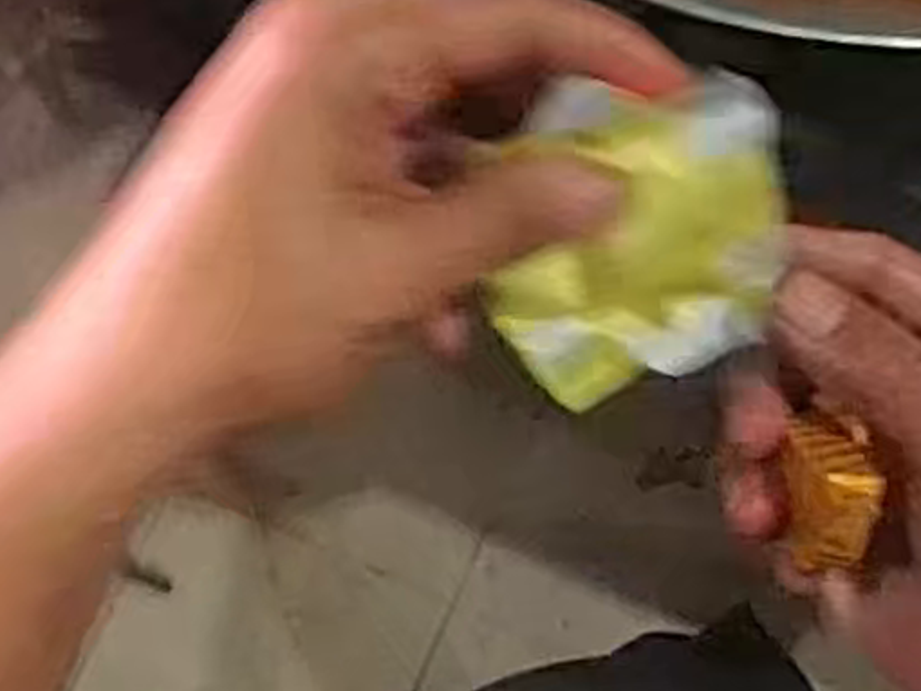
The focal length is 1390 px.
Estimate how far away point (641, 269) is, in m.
0.282
